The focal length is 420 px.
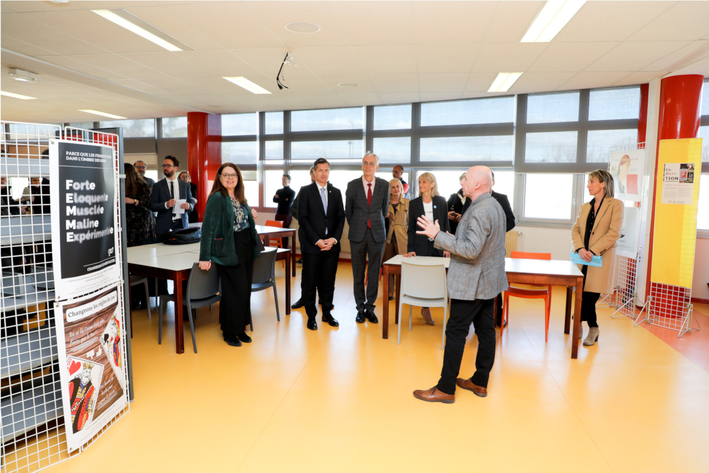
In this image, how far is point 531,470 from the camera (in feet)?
7.37

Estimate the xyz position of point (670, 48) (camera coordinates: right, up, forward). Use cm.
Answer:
(337, 200, 447)

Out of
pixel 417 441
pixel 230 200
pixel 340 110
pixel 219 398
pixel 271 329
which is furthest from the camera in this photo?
pixel 340 110

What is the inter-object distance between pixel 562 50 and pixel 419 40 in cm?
162

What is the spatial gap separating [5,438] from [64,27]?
13.3ft

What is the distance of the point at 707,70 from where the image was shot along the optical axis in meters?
5.11

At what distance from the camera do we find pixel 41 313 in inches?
122

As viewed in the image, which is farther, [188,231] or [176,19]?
[188,231]

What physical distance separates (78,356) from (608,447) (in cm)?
303

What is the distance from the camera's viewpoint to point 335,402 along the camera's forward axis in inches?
115

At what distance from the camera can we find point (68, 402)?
2.20 metres

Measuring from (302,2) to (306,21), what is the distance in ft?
1.32

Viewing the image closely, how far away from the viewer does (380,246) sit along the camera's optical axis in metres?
4.56

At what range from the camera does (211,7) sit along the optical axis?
3.77 meters

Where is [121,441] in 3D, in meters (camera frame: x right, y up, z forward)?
(-1.36, -1.19, 2.45)

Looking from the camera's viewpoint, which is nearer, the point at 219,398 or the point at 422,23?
the point at 219,398

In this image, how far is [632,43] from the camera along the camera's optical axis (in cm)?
437

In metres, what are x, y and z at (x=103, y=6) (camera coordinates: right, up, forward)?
(-2.28, 2.09, 3.81)

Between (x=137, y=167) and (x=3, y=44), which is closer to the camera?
(x=3, y=44)

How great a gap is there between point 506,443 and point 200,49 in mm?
4991

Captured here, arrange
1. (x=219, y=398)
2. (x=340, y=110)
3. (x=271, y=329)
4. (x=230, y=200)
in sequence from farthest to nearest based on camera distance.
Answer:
(x=340, y=110) > (x=271, y=329) > (x=230, y=200) > (x=219, y=398)

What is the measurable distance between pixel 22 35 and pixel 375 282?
4.70 m

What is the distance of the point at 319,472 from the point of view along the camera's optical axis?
221 cm
